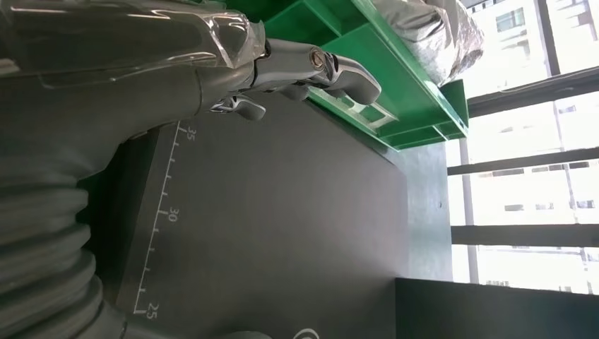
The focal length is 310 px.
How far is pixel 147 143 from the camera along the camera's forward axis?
174 mm
